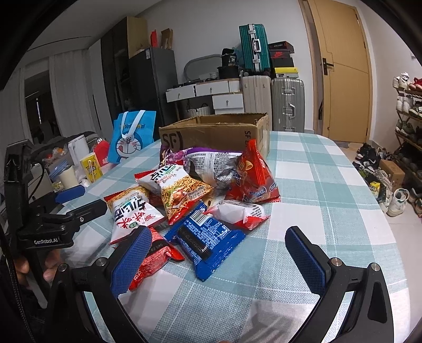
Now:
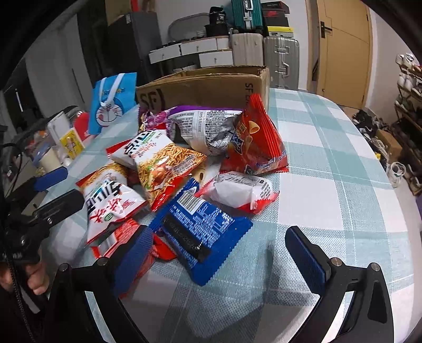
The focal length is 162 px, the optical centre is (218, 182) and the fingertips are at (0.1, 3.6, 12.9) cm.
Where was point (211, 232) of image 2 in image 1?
[213, 238]
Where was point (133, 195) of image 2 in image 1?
[155, 211]
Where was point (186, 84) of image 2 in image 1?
[200, 130]
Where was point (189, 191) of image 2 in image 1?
[199, 210]
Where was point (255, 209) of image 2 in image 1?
[246, 222]
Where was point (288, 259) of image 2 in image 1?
[277, 265]
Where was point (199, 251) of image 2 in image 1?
[203, 252]
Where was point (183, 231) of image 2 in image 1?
[193, 237]
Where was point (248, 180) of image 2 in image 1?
[243, 204]
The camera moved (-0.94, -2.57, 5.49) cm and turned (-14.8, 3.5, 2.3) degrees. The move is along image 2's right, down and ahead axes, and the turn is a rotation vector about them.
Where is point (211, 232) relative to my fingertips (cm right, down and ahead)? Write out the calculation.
In image 1: (213, 238)
Lens distortion: small
With the camera's turn undone = (213, 238) rotated by (14.8, -3.5, -2.3) degrees = (205, 195)
Parallax in y = 195 − 232 = -37 px
Pixels from centre = 195 − 182 = 13 px
Depth = (focal length × move down − pixels from centre × move ahead) ÷ parallax = (162 × (-2.57) − 13 × 5.49) ÷ (-37) = (-416.34 − 71.37) ÷ (-37) = -487.71 ÷ (-37) = 13.2 cm
Right of the camera = (x − centre x) × depth ÷ focal length = (211 − 218) × 13.2 ÷ 162 = -0.6 cm
Down from the camera = (y − centre y) × depth ÷ focal length = (232 − 182) × 13.2 ÷ 162 = 4.1 cm
Offset = (right, down, depth) − fingertips = (-0.6, 4.1, 13.2) − (0.1, 3.6, 12.9) = (-0.7, 0.5, 0.3) cm
If I closed now, would that point be between the fingertips? yes
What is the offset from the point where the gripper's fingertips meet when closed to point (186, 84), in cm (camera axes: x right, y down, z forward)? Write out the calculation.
In image 1: (200, 130)
Lens distortion: too large to triangulate
Depth by eye ≈ 18.9 cm
Right of the camera ≈ -4.5 cm
Down from the camera ≈ -13.5 cm
Offset = (right, down, depth) − fingertips = (-4.5, -13.5, 18.9) − (0.1, 3.6, 12.9) = (-4.6, -17.1, 6.0) cm
If I closed now, would that point be between the fingertips? no
